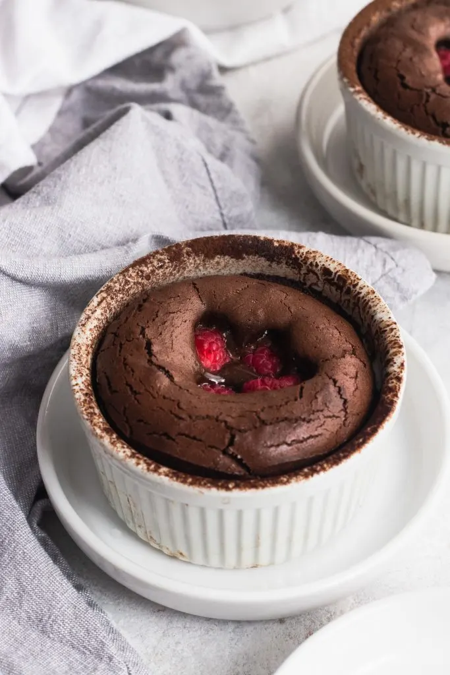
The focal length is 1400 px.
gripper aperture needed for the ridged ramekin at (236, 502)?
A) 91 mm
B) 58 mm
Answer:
A
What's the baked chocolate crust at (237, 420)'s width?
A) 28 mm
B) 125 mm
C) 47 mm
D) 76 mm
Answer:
D
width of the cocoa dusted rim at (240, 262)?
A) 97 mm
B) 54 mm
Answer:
A
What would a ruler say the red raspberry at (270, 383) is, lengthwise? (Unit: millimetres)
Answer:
16 mm
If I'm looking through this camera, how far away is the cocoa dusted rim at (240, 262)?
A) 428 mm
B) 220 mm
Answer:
A
